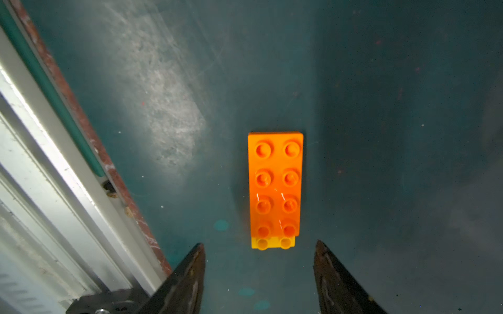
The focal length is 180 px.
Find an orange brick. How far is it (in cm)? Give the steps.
Location: (275, 185)
Endpoints: (275, 132), (277, 247)
Apparent span = √((277 - 275)² + (247 - 132)²) = 115 px
Actual span ≈ 7.3 cm
Distance = focal length · actual span / apparent span = 180 · 7.3 / 115 = 11.4 cm
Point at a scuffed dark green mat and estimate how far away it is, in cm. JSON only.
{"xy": [381, 108], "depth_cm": 10.8}
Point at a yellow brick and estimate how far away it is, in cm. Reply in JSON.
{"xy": [273, 242], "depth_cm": 12.0}
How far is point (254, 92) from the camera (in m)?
0.10
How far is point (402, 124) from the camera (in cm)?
11.4
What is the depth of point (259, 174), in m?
0.11
